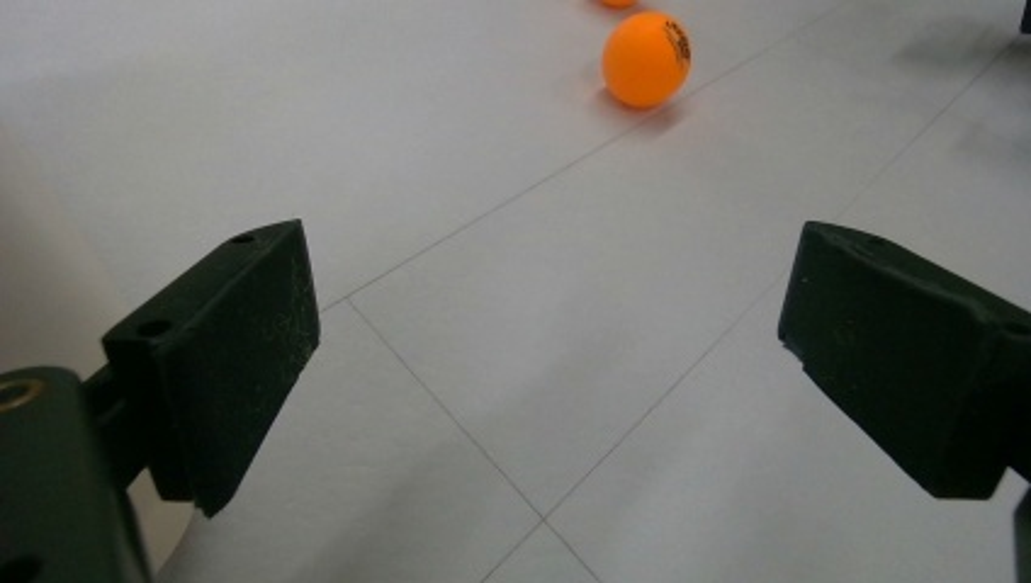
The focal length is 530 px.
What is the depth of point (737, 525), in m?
0.14
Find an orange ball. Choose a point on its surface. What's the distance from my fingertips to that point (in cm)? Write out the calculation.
Where the fingertips would meet: pixel (538, 268), depth ≈ 10.8 cm
Orange ball: pixel (645, 57), depth ≈ 22.6 cm
Ahead = object depth - fingertip depth = 22.6 - 10.8 = 11.8 cm
Right of the fingertips ≈ 5.1 cm
Down from the fingertips ≈ -9.6 cm
Total distance = √(ahead² + right² + down²) = √(11.8² + 5.1² + (-9.6)²) = 16.0 cm
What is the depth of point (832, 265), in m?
0.08
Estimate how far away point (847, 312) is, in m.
0.08
